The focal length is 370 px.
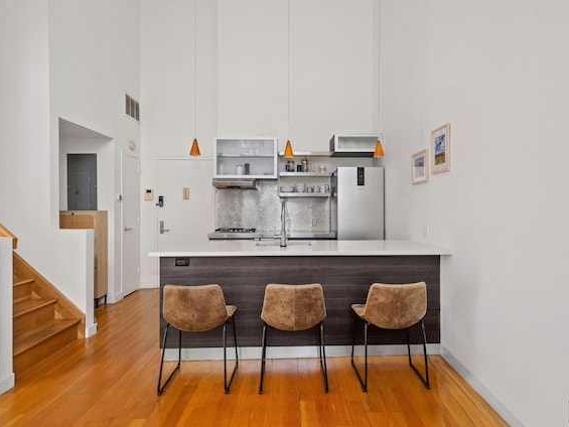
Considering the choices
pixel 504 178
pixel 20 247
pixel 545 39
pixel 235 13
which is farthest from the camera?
pixel 235 13

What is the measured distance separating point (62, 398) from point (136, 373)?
1.69 ft

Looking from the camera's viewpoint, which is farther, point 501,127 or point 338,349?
point 338,349

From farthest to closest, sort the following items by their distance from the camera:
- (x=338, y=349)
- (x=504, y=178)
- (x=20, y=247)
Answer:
(x=20, y=247) → (x=338, y=349) → (x=504, y=178)

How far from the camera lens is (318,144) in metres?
5.86

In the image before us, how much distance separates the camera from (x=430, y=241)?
3.42 meters

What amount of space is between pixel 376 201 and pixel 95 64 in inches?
159

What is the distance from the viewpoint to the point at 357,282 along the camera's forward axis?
318 centimetres

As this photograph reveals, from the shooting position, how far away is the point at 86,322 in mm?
3852

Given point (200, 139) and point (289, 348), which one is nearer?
point (289, 348)

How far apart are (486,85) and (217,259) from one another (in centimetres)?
242

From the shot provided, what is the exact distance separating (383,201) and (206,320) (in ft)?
10.7

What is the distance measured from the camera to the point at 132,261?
19.1 feet

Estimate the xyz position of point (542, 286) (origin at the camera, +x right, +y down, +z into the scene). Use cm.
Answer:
(137, 39, 192)

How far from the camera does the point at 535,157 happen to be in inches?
77.4

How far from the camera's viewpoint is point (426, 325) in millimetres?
3190

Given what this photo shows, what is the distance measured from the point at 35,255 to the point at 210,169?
2.88 metres

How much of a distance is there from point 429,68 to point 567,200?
7.07 ft

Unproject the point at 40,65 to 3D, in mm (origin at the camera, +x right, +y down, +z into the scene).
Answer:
(-2484, -1505, 3846)

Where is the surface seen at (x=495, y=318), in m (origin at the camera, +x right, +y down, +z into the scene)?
(1.38, 0.69, 2.37)

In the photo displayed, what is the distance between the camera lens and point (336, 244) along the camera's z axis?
365 centimetres

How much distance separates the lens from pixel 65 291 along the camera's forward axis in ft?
12.8

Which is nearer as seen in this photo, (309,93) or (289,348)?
(289,348)
